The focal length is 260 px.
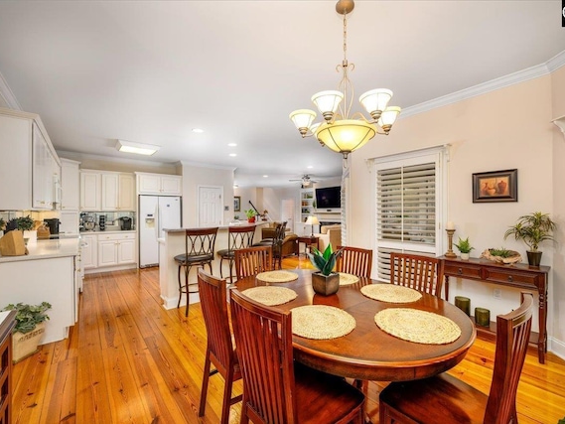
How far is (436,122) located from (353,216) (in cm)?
168

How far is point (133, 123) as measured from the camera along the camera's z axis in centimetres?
388

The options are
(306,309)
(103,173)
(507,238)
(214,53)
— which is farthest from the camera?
(103,173)

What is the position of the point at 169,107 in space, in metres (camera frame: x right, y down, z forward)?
(-1.38, -1.28, 3.28)

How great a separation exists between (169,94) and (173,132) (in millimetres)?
1408

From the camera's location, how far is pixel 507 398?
0.96 meters

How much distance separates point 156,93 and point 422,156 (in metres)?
3.19

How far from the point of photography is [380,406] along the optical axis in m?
1.22

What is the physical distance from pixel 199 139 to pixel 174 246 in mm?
1978

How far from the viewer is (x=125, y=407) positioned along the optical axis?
1859 millimetres

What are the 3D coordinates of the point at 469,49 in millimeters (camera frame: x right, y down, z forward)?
(1503, -1307, 2029)

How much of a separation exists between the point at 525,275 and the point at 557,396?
2.93 feet

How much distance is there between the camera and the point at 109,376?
221 cm

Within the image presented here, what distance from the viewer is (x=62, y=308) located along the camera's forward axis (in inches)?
112

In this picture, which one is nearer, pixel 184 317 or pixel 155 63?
pixel 155 63

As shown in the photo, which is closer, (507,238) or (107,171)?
(507,238)

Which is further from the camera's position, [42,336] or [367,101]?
[42,336]

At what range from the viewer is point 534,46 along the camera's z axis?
78.6 inches

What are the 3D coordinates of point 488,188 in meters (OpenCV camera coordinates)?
(2.17, -0.25, 2.65)

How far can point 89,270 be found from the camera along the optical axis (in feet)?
18.9

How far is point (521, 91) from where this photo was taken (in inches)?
95.6

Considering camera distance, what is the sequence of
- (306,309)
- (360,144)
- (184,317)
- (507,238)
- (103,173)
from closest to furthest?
(306,309) < (360,144) < (507,238) < (184,317) < (103,173)

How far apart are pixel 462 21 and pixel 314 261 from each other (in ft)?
6.35
